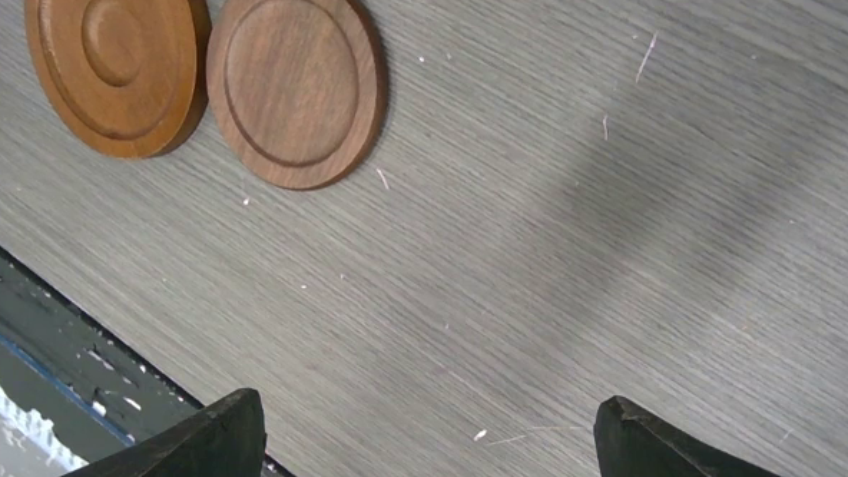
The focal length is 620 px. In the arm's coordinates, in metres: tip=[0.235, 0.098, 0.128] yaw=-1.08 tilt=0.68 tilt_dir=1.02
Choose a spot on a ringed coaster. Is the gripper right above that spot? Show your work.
Ringed coaster: pixel (298, 88)
Spot straight below the gripper: (544, 294)
Offset right in the picture ~ -0.110 m
Offset up in the picture ~ 0.084 m
Picture right, in the arm's axes = (cos(yaw), sin(yaw)) = (cos(-1.08), sin(-1.08)) = (0.471, -0.882)
Picture up, in the arm's axes = (-sin(yaw), cos(yaw)) = (0.882, 0.471)
Move = offset right * picture right + offset up * picture up = -0.110 * (0.471, -0.882) + 0.084 * (0.882, 0.471) = (0.022, 0.137) m
New position = tip + move = (0.235, 0.098) + (0.022, 0.137) = (0.257, 0.235) m
Distance to move = sqrt(0.022**2 + 0.137**2) = 0.139 m
Lined up (within 0.02 m)? 0.139 >= 0.02, so no
